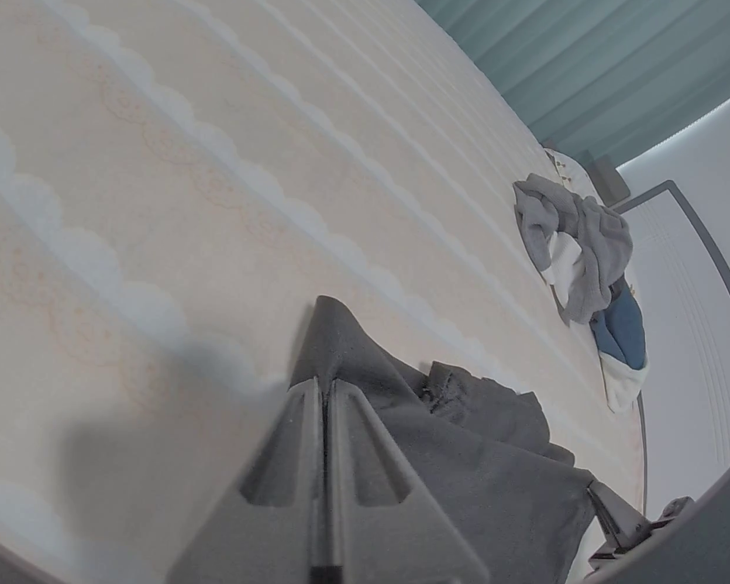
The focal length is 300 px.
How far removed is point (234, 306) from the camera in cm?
10.7

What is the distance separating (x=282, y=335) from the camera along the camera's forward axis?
117 millimetres

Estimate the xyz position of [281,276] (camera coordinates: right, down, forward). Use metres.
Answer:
(-0.035, -0.006, 0.123)

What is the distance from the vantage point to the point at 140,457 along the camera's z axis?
0.073m

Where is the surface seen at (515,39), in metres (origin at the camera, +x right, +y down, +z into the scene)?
(0.706, -1.049, 0.984)

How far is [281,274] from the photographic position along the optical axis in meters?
0.124

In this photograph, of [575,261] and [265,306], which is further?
[575,261]

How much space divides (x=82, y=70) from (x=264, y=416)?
165mm

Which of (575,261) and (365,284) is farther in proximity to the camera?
(575,261)

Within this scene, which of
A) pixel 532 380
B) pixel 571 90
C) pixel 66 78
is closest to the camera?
pixel 66 78

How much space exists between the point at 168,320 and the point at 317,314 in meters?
0.059

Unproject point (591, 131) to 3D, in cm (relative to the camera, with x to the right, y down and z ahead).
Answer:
(118.9, -74.6, 123.4)

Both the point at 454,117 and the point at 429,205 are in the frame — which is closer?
the point at 429,205

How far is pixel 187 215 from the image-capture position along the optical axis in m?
0.101

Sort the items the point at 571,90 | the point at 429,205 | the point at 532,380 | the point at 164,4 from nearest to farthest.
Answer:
the point at 164,4 → the point at 429,205 → the point at 532,380 → the point at 571,90

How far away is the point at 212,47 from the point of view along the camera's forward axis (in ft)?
0.412

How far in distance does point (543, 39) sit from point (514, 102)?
333mm

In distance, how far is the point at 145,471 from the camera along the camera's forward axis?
7.3cm

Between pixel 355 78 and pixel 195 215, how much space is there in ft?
0.663

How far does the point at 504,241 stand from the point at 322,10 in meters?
0.319

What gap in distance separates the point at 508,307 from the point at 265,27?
30.7cm

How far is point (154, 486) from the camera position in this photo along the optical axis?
7.3 centimetres

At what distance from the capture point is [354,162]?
0.180 m
